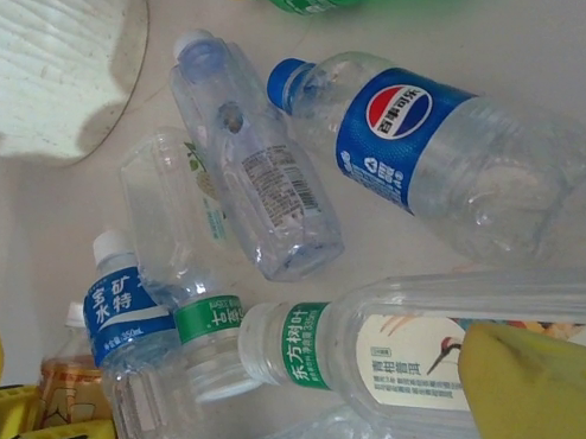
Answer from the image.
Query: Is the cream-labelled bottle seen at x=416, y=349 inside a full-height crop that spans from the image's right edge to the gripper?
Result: yes
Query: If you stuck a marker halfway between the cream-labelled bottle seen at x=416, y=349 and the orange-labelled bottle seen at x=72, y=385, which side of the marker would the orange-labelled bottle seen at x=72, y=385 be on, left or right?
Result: left
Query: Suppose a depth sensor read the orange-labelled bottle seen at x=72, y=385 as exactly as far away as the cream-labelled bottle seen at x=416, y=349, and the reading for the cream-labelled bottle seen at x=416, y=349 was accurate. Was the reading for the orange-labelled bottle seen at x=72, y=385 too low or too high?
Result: too low
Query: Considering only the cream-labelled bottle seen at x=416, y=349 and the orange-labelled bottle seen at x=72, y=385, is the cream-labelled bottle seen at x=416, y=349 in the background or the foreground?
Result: the foreground
